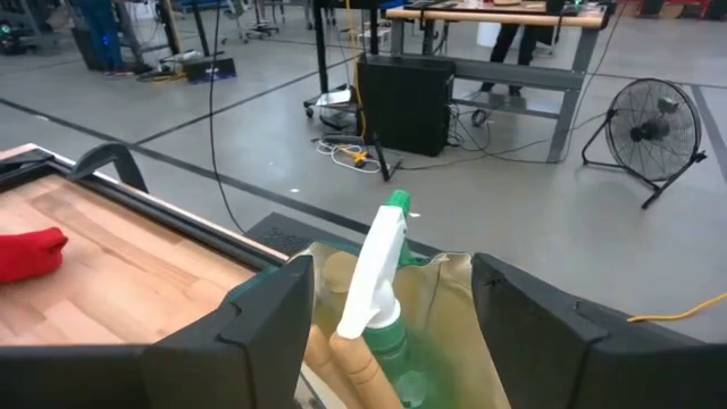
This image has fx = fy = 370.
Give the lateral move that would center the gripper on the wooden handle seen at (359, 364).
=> Left by 11 millimetres.
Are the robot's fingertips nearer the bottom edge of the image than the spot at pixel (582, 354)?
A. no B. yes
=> A
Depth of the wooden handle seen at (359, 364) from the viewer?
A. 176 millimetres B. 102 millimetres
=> A
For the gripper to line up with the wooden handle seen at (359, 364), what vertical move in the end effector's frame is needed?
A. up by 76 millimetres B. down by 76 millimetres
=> B
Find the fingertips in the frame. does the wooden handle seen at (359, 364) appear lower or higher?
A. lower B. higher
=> A
